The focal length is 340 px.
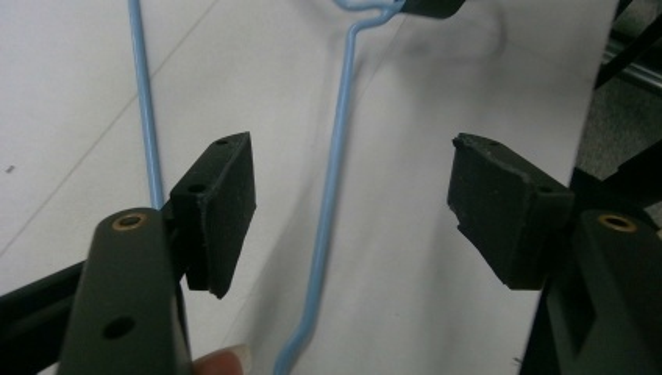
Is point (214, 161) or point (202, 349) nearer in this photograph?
point (214, 161)

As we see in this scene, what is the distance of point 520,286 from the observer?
0.08 metres

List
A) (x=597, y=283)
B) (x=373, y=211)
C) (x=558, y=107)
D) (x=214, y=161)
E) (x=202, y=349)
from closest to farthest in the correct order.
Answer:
(x=597, y=283) < (x=214, y=161) < (x=202, y=349) < (x=373, y=211) < (x=558, y=107)

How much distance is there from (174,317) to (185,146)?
0.11 m

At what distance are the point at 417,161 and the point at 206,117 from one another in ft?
0.33

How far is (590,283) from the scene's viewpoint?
63 mm

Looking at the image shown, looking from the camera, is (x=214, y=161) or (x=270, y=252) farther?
(x=270, y=252)

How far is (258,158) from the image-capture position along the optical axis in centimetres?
15.2

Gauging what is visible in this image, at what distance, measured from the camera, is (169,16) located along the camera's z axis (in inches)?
6.72

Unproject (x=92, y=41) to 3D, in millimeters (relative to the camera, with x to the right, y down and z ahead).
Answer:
(-115, -71, 162)

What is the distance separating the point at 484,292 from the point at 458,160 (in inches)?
2.67

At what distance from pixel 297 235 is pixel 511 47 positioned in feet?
0.51

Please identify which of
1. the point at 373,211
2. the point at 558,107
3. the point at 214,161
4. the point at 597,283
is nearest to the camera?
the point at 597,283

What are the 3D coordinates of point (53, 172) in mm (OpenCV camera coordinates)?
(-116, -6, 141)

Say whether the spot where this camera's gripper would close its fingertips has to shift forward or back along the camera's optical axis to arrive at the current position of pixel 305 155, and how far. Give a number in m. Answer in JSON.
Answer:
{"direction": "forward", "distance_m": 0.046}

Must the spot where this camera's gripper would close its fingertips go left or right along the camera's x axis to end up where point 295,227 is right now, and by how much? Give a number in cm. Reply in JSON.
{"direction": "left", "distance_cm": 2.0}

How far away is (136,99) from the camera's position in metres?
0.15

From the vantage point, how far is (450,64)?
177 mm

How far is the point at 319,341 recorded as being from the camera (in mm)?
131

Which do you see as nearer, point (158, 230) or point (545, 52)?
point (158, 230)

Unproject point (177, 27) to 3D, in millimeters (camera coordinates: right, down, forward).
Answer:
(-77, -80, 169)

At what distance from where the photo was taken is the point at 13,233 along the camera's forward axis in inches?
5.20

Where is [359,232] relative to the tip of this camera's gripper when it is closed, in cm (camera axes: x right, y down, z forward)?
(0.8, 2.4, 3.8)

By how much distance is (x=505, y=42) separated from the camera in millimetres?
185

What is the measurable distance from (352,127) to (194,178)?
0.308ft

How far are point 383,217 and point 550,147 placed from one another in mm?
94

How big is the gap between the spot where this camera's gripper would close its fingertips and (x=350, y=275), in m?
0.05
